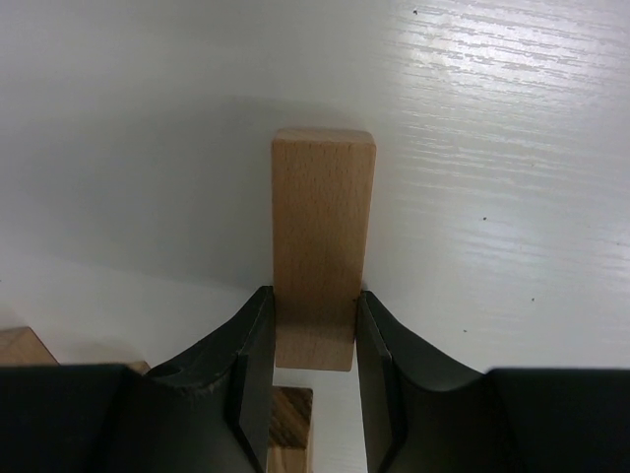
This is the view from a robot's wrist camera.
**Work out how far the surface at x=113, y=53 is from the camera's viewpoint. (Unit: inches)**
4.4 inches

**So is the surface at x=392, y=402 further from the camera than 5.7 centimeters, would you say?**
Yes

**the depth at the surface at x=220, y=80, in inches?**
4.5 inches

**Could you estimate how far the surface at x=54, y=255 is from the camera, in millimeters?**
149 millimeters

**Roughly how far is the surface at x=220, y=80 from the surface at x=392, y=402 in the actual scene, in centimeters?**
9.9 centimeters

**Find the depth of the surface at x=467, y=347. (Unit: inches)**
6.2 inches

